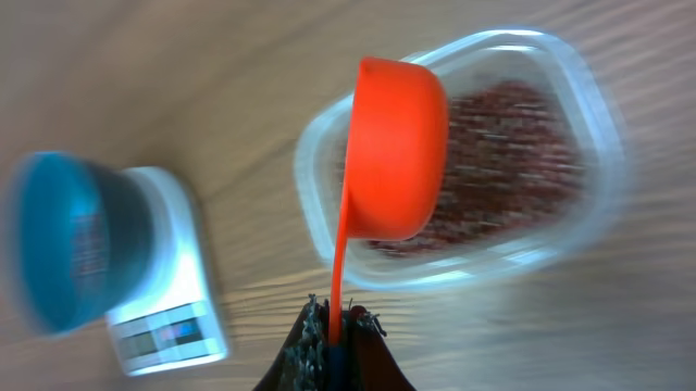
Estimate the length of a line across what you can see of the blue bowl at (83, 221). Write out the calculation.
Real size ≈ 13.8 cm
Opposite edges: (82, 161), (82, 325)
Apparent size = 325 - 161 = 164 px
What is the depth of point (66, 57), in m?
0.499
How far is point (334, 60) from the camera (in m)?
0.296
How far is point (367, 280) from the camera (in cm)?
28.0
